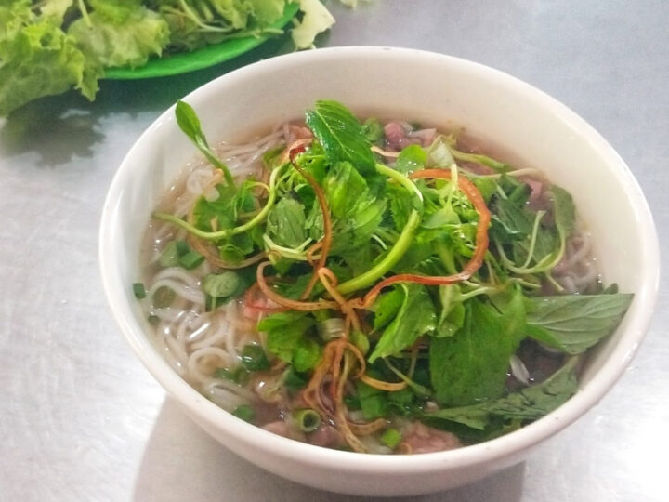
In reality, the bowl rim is 6.8 inches wide.
